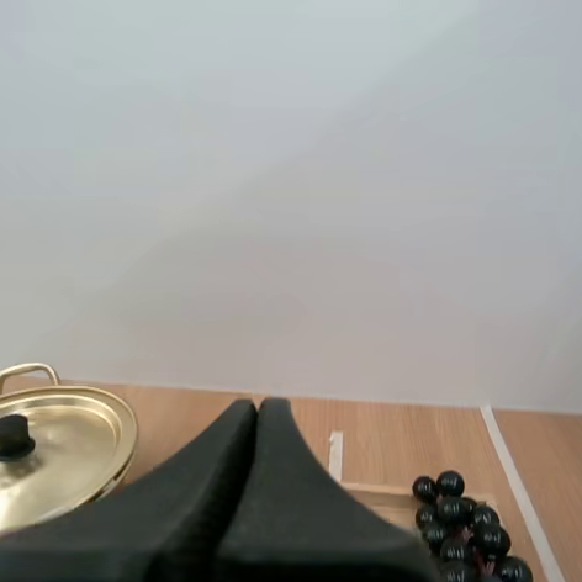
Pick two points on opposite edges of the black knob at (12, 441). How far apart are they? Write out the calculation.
True span ~ 3.2 cm
Endpoints: (11, 414), (14, 460)
Span in the image = sqrt((14 - 11)**2 + (460 - 414)**2) = 46 px
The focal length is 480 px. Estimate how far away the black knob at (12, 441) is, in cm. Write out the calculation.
Distance from the camera = focal length * true span / span in the image = 480 * 3.2 / 46 = 33.4 cm
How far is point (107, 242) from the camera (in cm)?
49.1
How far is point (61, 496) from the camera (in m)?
0.32
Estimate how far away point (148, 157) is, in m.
0.45
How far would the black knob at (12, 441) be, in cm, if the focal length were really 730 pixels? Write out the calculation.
Distance from the camera = focal length * true span / span in the image = 730 * 3.2 / 46 = 50.8 cm
